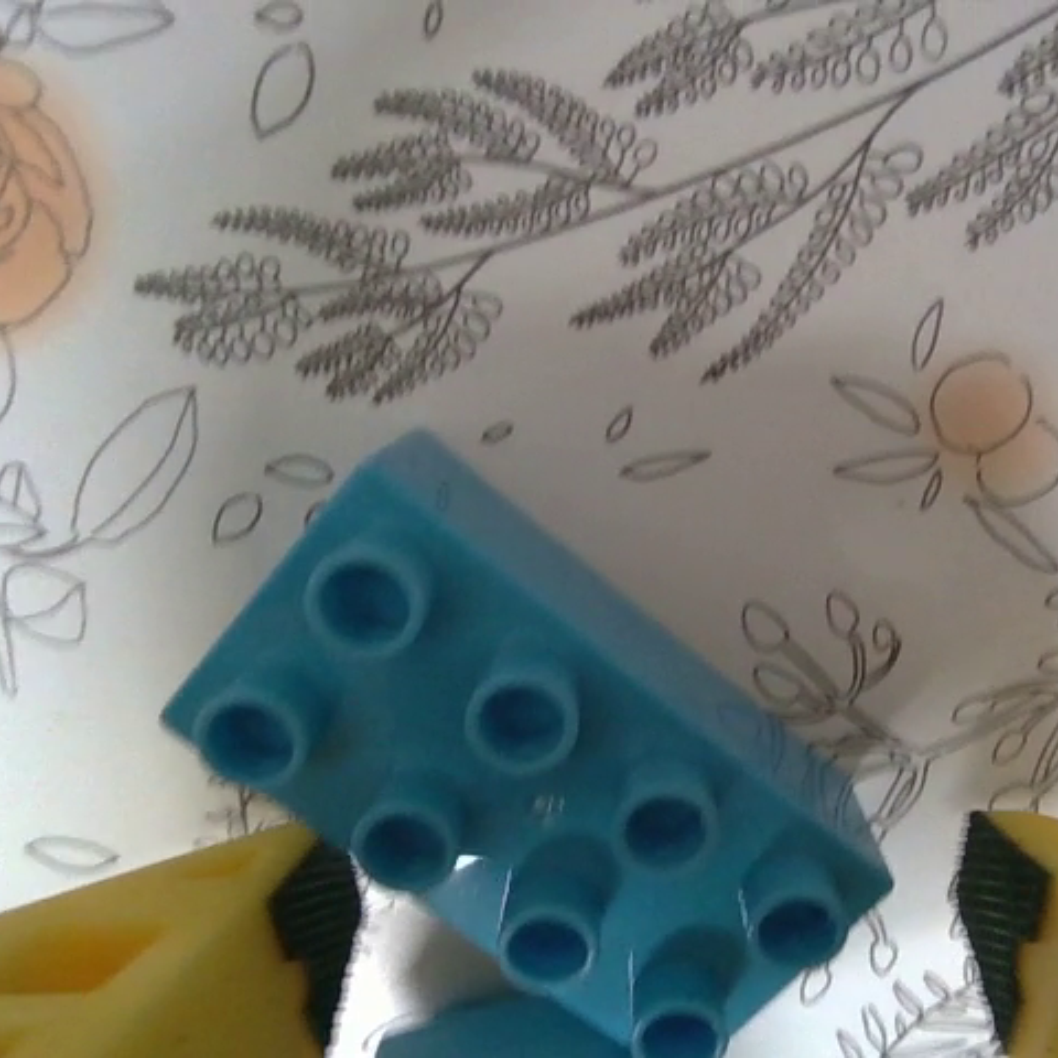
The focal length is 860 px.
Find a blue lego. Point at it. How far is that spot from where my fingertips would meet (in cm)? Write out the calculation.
Where the fingertips would meet: at (658, 856), depth ≈ 9.3 cm
Blue lego: at (433, 684), depth ≈ 7.4 cm
Forward = object depth - fingertip depth = 7.4 - 9.3 = -1.9 cm
Right of the fingertips ≈ -2.0 cm
Down from the fingertips ≈ -2.2 cm
Straight-line distance = √(forward² + right² + down²) = √((-1.9)² + (-2.0)² + (-2.2)²) = 3.5 cm
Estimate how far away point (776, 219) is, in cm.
8.4
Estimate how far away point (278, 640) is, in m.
0.073
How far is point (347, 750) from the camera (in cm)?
7.5
